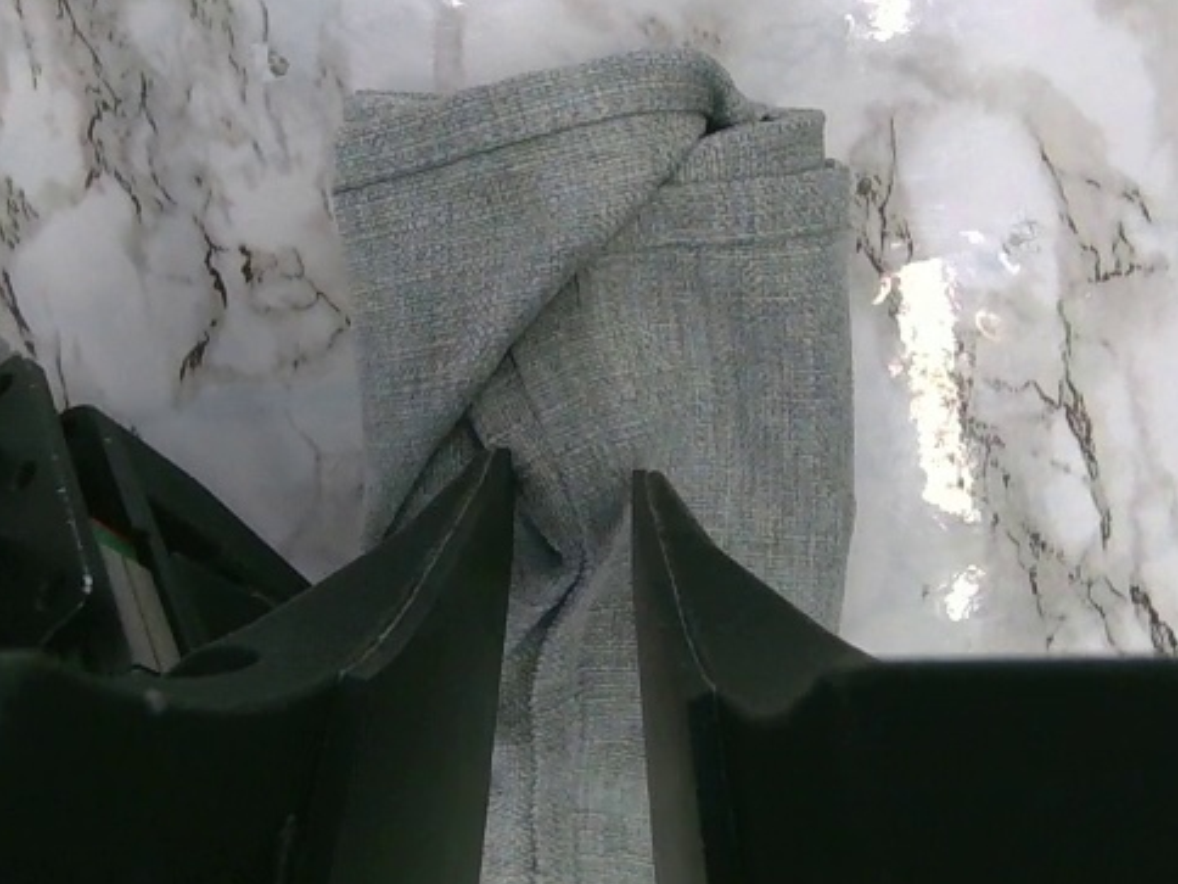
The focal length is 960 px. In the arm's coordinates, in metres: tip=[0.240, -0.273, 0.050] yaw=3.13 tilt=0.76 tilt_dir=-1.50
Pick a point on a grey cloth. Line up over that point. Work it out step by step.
Grey cloth: pixel (595, 249)
Spot straight below the gripper: (570, 480)
Error right in the image ≈ 0.005 m
Error up in the image ≈ 0.038 m
Image right, in the arm's axes = (cos(yaw), sin(yaw)) = (cos(3.13), sin(3.13)) = (-1.000, 0.012)
Image up, in the arm's axes = (-sin(yaw), cos(yaw)) = (-0.012, -1.000)
Move = error right × image right + error up × image up = 0.005 × (-1.000, 0.012) + 0.038 × (-0.012, -1.000) = (-0.005, -0.038) m
New position = tip + move = (0.240, -0.273) + (-0.005, -0.038) = (0.235, -0.311) m
Distance to move = √((-0.005)² + (-0.038)²) = 0.038 m
Lined up already (within 0.02 m)? 0.038 ≥ 0.02, so no
